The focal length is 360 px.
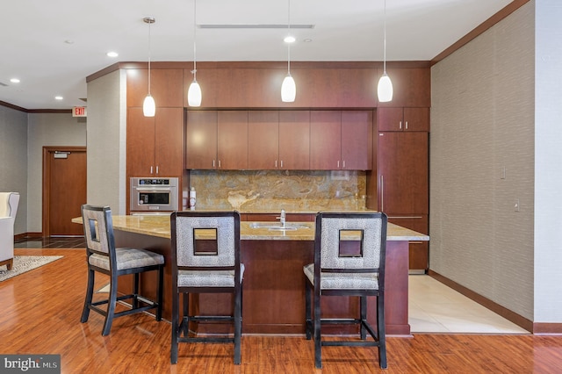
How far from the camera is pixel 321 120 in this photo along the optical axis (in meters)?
5.06

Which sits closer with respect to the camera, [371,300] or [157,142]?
[371,300]

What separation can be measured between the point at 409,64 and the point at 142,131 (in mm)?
3725

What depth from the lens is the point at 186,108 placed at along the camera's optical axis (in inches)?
197

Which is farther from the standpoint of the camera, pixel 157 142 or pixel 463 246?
pixel 157 142

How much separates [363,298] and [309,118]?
297 cm

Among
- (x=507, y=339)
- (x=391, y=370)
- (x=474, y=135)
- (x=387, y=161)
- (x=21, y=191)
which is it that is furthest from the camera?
(x=21, y=191)

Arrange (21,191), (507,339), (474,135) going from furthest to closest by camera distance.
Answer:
(21,191), (474,135), (507,339)

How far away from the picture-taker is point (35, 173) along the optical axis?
313 inches

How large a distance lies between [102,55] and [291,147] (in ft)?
8.84

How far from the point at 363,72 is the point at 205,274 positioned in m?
3.70

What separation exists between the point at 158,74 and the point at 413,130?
353 centimetres

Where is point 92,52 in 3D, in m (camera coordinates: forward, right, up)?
(4.48, -2.32, 1.66)

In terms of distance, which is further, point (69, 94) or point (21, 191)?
point (21, 191)

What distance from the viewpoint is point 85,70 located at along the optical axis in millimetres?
5207

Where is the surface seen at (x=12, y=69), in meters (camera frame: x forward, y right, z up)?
(5.19, -3.83, 1.67)

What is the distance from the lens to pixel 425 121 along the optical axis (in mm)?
4922

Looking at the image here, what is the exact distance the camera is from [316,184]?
5.44 meters

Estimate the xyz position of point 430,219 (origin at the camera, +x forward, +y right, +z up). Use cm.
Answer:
(488, 201, -43)

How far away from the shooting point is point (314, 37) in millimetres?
4078

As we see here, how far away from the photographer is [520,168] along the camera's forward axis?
312 cm

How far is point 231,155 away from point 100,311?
2.73 m

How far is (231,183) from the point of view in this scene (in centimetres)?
546
